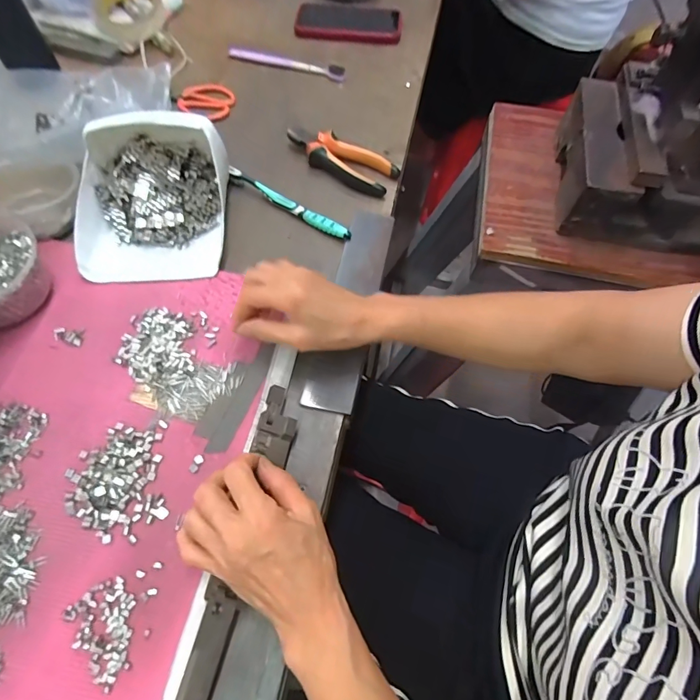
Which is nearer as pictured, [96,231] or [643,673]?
[643,673]

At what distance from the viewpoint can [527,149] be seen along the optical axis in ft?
2.035

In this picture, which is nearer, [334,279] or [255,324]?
[255,324]

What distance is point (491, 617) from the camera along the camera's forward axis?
0.495m

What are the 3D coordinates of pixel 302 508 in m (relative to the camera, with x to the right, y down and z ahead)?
(-0.036, 0.121, 0.322)

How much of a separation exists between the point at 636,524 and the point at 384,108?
59.6 cm

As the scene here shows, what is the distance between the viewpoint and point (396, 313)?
0.374 metres

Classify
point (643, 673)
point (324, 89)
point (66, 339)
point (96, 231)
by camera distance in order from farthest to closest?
point (324, 89) → point (96, 231) → point (66, 339) → point (643, 673)

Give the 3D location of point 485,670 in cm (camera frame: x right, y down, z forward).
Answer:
(14.8, 35.1, 46.2)

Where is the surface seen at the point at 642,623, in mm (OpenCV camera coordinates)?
(167, 156, 241)

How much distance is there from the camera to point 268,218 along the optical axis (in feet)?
1.675

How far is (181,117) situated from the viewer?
1.453ft

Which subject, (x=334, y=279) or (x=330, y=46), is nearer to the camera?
(x=334, y=279)

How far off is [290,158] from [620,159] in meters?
0.399

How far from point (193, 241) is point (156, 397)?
18.3cm

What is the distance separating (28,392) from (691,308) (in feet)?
1.804

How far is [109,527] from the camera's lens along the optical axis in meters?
0.343

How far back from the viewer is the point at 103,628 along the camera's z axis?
0.312 metres

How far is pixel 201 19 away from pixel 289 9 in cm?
14.5

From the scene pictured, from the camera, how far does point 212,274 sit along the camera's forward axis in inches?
17.92

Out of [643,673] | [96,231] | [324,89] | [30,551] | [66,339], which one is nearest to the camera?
[643,673]

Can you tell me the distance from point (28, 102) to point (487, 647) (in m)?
0.878

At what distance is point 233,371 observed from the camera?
0.405 metres
